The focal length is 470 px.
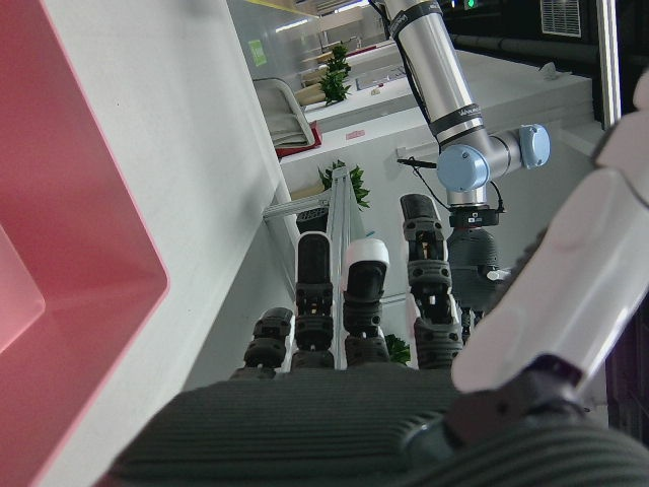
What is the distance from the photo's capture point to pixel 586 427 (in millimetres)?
72

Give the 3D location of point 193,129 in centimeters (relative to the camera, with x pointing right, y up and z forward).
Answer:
(-22.6, 20.0, 80.1)

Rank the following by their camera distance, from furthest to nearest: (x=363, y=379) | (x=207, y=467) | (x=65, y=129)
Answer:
(x=65, y=129) → (x=363, y=379) → (x=207, y=467)

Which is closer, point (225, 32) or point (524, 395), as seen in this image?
point (524, 395)

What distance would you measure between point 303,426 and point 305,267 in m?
0.150

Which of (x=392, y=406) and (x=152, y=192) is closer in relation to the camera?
(x=392, y=406)

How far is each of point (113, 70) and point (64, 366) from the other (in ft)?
1.360

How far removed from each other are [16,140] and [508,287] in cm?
36.7

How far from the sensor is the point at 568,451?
6.8cm

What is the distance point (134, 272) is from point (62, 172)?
0.096 meters

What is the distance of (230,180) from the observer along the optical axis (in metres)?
0.948

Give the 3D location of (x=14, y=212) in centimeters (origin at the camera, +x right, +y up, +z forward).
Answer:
(-24.3, 2.7, 36.6)

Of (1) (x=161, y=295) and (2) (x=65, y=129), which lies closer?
(2) (x=65, y=129)

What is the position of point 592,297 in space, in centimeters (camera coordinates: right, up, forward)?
(5.1, -1.0, 9.0)

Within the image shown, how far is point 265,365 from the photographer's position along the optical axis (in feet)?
0.622

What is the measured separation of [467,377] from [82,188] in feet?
1.148

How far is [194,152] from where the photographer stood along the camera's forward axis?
0.786 m

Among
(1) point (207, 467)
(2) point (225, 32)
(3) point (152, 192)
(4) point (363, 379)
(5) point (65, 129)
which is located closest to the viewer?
(1) point (207, 467)

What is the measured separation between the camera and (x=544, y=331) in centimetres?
9.0

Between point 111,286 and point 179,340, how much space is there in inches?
9.57

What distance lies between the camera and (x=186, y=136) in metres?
0.766

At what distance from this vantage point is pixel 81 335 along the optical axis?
34.6cm

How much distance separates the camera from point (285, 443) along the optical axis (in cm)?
8.0
